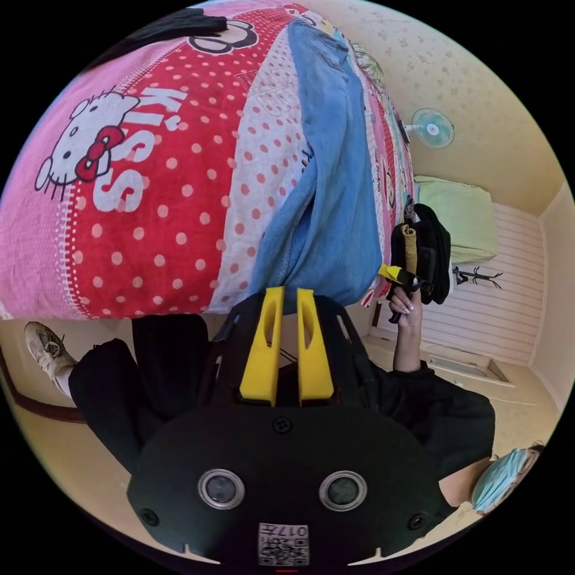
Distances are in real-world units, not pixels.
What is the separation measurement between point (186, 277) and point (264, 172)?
0.11m

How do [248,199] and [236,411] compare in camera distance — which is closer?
[236,411]

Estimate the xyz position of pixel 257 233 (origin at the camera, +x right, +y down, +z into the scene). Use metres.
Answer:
(-0.028, -0.055, 0.145)

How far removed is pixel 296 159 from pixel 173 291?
184mm

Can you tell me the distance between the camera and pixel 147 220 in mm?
81

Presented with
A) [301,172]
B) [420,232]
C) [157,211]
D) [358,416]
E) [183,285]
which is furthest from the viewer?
[420,232]

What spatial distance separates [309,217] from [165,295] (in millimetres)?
163

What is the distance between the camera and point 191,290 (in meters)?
0.12

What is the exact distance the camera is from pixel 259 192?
0.434 ft

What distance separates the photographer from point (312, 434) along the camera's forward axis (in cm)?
4.3

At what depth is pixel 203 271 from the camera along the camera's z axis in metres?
0.12

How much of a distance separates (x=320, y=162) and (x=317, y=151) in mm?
21

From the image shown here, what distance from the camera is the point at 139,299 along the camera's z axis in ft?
0.33

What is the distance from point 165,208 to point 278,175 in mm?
109

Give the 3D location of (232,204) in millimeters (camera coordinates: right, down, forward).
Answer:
(-45, -71, 118)

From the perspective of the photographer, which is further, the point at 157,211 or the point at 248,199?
the point at 248,199

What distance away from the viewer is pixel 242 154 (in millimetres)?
111

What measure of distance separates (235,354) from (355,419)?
59 mm

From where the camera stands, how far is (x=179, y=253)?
0.10 metres

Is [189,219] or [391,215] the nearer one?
[189,219]

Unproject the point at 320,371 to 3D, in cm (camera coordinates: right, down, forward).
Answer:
(1.4, 3.4, 7.1)

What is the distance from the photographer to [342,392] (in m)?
0.06

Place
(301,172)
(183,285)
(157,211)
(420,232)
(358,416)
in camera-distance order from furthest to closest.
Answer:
(420,232) > (301,172) > (183,285) > (157,211) > (358,416)
